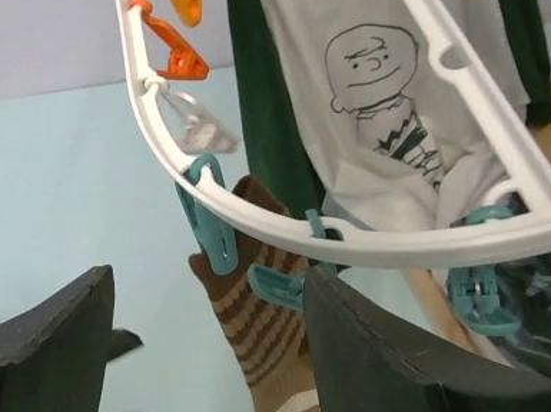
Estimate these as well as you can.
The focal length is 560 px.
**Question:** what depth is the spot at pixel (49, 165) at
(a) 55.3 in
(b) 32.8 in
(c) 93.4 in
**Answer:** b

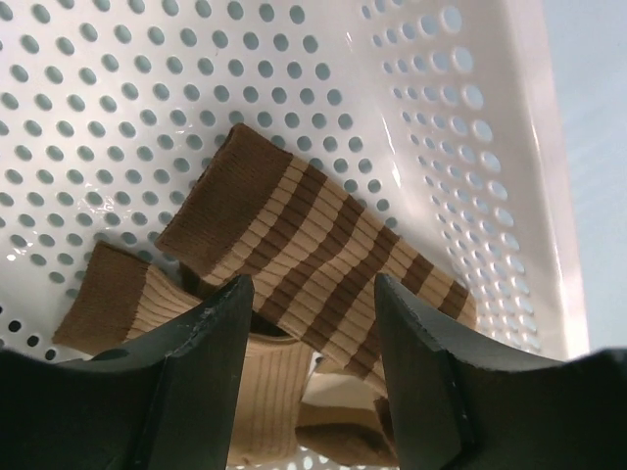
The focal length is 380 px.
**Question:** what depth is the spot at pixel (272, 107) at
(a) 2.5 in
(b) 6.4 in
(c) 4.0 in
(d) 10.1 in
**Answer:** b

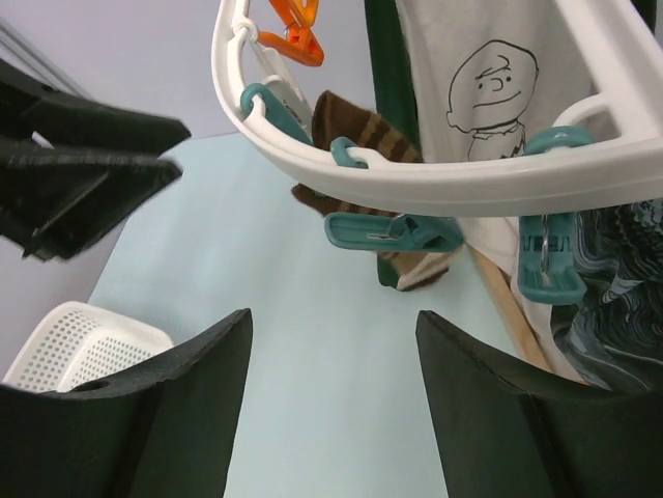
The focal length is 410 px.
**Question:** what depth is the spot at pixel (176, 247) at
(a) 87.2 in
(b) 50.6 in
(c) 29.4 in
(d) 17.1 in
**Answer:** c

